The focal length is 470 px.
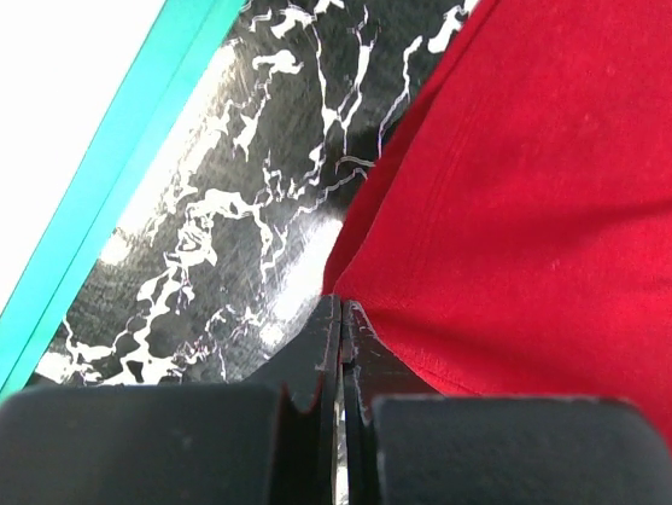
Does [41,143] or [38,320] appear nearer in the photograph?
[41,143]

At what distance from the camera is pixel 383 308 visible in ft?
0.896

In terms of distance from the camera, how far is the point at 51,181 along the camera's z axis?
24.1 centimetres

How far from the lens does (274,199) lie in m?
0.254

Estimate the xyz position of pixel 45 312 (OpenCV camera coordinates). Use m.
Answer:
(-0.164, 0.034, 0.267)

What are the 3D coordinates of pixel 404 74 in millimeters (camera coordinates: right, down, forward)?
(35, -90, 235)

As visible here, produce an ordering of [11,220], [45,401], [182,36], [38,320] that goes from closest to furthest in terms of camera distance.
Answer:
1. [45,401]
2. [182,36]
3. [11,220]
4. [38,320]

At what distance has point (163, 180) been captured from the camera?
0.247 metres

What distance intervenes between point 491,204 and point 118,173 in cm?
19.8

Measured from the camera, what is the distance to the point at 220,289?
0.271 metres

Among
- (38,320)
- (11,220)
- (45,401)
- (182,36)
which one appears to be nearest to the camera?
(45,401)

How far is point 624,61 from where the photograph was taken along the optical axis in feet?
0.778

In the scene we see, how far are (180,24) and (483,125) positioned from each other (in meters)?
0.157

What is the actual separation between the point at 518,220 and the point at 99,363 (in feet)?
0.845

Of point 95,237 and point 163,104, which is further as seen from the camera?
point 95,237

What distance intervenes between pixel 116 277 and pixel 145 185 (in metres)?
0.056

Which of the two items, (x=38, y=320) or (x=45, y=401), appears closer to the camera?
(x=45, y=401)

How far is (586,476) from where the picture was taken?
0.030 meters

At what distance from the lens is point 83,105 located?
0.230 m

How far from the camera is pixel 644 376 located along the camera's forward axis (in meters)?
0.294

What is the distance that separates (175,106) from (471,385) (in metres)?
0.226

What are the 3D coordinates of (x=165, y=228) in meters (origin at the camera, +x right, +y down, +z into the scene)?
(-0.092, -0.013, 0.256)

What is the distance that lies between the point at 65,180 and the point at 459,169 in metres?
0.204
